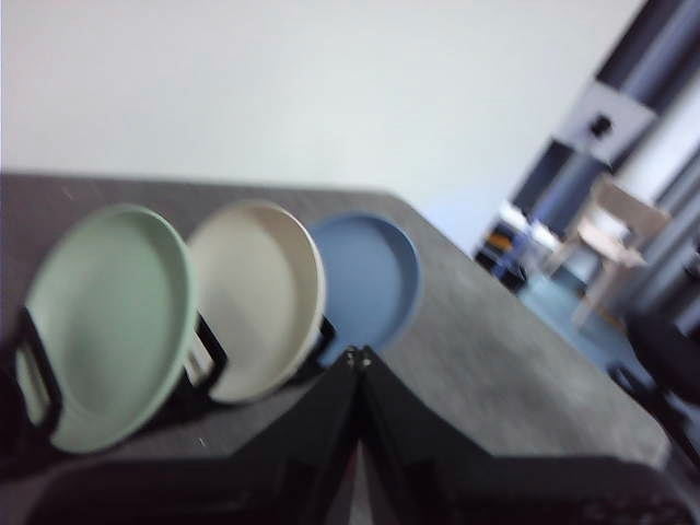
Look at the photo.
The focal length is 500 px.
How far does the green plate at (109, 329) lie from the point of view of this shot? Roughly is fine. I'd estimate 42 centimetres.
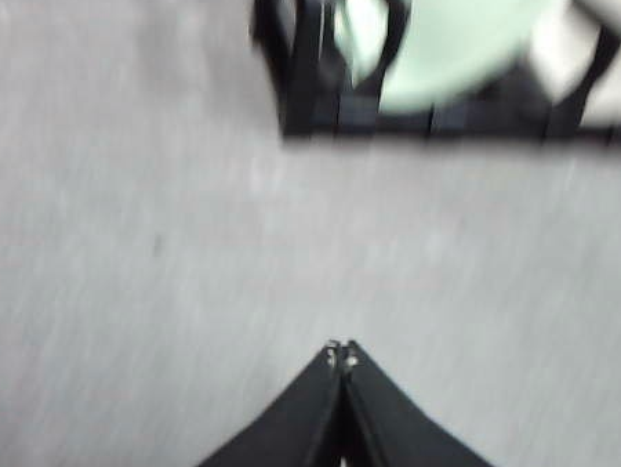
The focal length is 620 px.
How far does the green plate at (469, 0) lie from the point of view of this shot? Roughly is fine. I'd estimate 34 centimetres.
